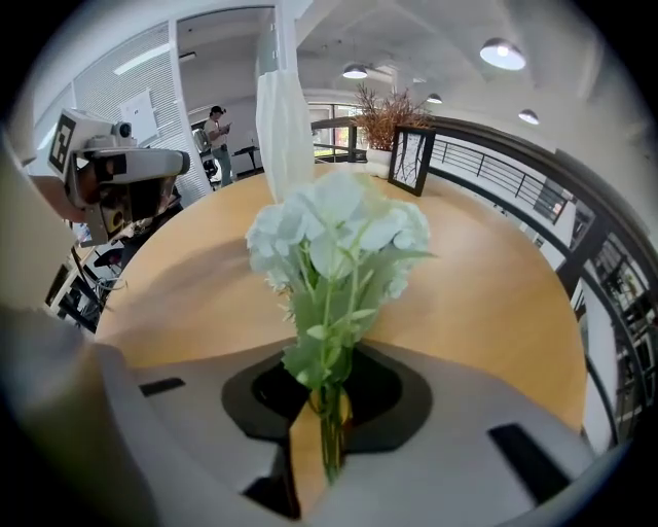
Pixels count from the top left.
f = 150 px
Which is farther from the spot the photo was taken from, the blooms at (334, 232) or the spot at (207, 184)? The spot at (207, 184) is more distant.
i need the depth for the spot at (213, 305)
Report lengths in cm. Estimated at 13.2 cm.
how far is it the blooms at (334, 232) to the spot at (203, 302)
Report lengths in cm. About 15.5 cm.
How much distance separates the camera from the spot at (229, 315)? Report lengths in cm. The spot at (229, 315) sits about 12.4 cm away.
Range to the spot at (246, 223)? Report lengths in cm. It's 24.9 cm away.
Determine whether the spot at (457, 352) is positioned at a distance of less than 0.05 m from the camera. No.
